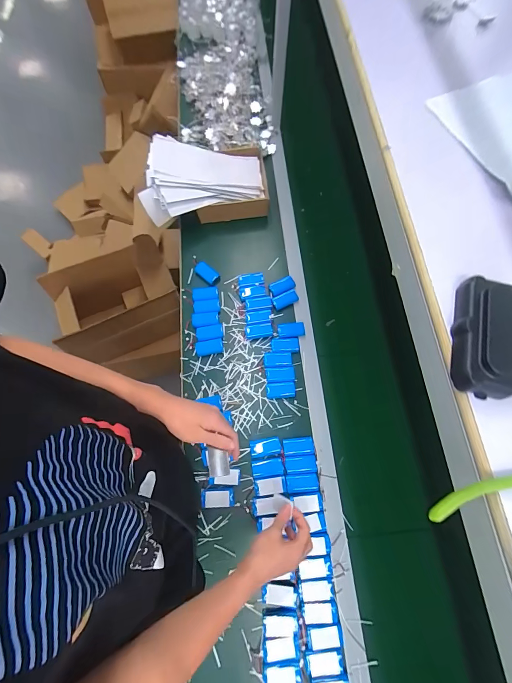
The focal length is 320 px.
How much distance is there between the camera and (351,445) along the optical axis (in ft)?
2.800

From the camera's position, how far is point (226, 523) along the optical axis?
2.218 feet

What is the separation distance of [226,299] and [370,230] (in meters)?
0.429

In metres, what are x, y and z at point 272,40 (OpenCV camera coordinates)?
(0.054, -0.999, 1.067)

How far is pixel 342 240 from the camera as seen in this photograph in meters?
0.893

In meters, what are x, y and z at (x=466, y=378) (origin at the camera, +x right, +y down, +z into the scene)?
(0.175, 0.030, 0.267)

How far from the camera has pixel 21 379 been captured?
0.923 feet

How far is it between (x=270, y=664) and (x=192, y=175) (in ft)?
3.561

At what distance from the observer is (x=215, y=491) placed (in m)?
0.680

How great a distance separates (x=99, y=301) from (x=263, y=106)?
2.835 ft

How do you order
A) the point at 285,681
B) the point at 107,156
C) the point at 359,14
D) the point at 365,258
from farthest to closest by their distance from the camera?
the point at 107,156
the point at 365,258
the point at 285,681
the point at 359,14

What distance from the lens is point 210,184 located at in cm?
86.5

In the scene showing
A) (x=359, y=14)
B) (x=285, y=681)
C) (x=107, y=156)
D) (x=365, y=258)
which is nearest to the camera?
(x=359, y=14)

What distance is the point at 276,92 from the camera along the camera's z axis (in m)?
1.014

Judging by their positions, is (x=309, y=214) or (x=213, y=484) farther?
(x=309, y=214)

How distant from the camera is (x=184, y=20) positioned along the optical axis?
1.152 m

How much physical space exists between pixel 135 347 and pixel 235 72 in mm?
994

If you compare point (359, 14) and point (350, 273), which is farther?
point (350, 273)

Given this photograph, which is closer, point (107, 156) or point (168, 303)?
point (168, 303)

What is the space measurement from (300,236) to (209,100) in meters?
0.543

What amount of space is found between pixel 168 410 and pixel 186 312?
37.7 cm

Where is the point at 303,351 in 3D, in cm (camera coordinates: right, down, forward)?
(11.6, 2.4, 78.8)

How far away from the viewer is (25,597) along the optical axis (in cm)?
20.4
